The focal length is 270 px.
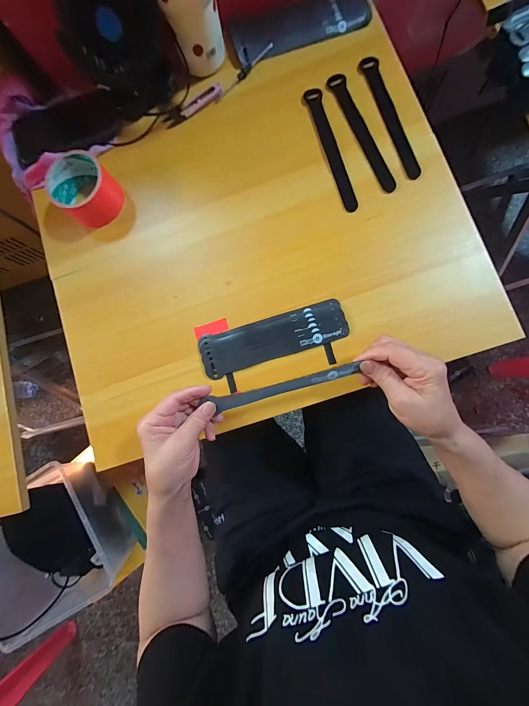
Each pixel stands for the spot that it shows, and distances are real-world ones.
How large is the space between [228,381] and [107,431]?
0.191 meters

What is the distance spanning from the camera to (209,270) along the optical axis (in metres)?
0.391

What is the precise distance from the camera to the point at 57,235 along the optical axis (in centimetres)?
43.4

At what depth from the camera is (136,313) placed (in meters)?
0.399

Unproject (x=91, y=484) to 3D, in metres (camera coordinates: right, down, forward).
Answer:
(-0.420, 0.318, 0.662)

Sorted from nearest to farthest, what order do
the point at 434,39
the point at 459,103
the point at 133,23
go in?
the point at 133,23
the point at 434,39
the point at 459,103

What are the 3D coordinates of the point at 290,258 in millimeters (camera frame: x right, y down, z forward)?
(36, -131, 379)

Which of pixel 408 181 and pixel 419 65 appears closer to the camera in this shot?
pixel 408 181

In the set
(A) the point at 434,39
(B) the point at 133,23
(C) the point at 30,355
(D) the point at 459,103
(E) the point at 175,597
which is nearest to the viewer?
(E) the point at 175,597

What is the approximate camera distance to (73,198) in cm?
42.3

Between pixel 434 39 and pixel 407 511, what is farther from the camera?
pixel 434 39

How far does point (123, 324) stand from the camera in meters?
0.399

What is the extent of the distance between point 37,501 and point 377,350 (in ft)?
2.530

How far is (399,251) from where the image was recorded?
1.213ft

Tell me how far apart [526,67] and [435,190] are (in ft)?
0.700

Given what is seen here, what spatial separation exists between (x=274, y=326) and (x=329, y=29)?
1.486 ft

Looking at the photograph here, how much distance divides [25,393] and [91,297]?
900 mm

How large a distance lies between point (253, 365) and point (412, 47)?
28.00 inches

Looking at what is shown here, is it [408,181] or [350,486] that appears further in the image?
[350,486]

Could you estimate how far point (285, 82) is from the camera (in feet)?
1.328

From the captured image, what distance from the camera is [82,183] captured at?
0.426 m

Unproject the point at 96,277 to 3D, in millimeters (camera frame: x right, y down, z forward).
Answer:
(-245, -111, 398)

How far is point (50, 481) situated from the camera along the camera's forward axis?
0.720m
